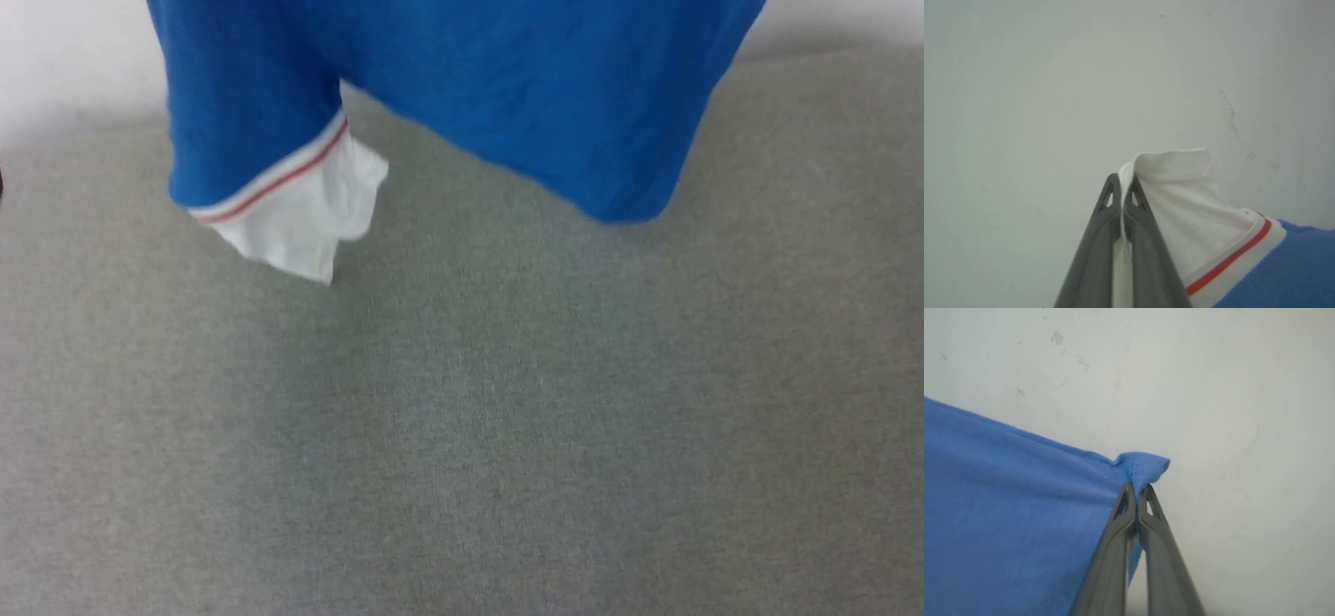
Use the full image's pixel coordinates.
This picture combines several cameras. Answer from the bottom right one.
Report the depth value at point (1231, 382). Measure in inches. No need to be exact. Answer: Maybe 13 in.
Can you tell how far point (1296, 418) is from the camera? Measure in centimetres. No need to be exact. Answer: I'd say 35 cm.
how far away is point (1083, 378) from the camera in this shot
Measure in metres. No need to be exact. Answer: 0.33 m.
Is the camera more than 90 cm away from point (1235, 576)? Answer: no
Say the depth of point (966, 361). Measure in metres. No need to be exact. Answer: 0.32 m from the camera.
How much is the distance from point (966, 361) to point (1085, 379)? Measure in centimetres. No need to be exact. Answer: Estimated: 18 cm.
